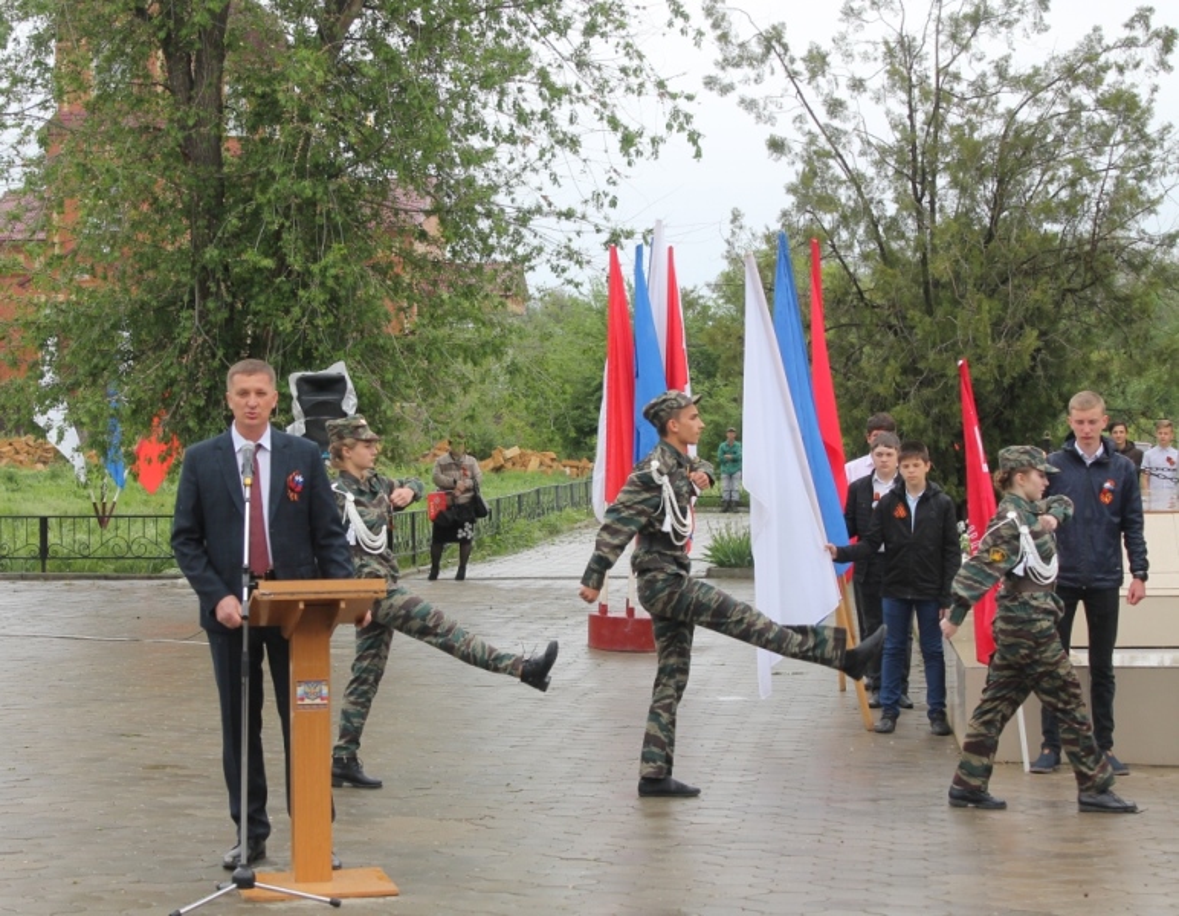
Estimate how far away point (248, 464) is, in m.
6.36
